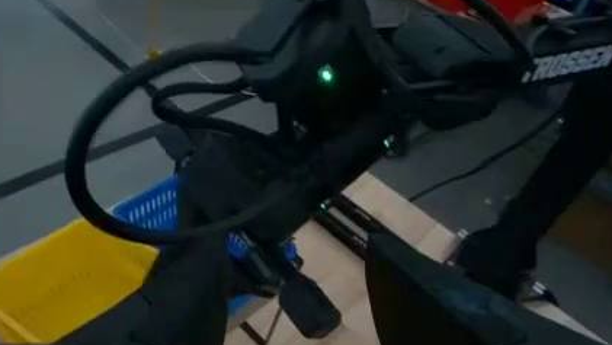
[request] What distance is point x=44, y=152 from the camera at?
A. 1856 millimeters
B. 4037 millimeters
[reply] A
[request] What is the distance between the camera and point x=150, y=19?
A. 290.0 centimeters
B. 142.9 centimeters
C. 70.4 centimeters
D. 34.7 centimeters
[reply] A
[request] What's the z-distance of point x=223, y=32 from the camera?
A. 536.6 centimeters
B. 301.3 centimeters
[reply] B
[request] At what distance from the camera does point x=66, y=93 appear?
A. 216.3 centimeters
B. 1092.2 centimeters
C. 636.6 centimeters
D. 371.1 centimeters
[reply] A
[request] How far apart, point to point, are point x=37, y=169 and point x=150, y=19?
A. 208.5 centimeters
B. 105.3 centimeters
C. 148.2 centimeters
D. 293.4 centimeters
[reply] C
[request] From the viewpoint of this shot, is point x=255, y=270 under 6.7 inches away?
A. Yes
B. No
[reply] B
